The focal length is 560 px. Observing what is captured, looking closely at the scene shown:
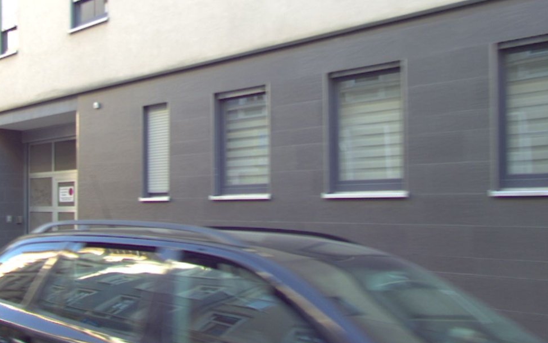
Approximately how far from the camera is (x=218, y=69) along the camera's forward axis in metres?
7.45

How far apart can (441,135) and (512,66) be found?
882mm

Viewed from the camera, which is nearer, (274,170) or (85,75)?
(274,170)

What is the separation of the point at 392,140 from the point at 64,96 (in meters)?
5.80

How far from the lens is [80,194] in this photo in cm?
1045

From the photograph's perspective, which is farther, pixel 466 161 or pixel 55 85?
pixel 55 85

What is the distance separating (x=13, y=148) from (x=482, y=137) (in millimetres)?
9521

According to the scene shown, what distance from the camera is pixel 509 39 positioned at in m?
5.53

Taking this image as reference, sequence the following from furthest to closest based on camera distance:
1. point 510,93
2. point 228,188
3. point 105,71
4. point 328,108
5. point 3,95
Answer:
point 3,95
point 105,71
point 228,188
point 328,108
point 510,93

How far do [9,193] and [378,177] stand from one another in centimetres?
825

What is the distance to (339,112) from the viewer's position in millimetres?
6528

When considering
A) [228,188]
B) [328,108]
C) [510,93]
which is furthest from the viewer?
[228,188]

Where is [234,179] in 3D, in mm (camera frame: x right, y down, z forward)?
(-554, 110, 7668)

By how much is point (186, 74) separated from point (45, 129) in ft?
15.7

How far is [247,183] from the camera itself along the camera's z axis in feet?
23.8

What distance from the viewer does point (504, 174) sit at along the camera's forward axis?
5460 mm

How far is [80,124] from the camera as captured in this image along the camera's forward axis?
408 inches

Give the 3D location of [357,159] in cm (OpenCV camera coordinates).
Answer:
(93, -13, 661)

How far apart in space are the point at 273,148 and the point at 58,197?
563 cm

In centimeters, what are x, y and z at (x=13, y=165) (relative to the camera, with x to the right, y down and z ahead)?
(-553, -13, 1132)

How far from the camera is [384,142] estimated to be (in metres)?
6.46

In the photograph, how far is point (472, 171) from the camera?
5568 millimetres

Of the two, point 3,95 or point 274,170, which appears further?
point 3,95
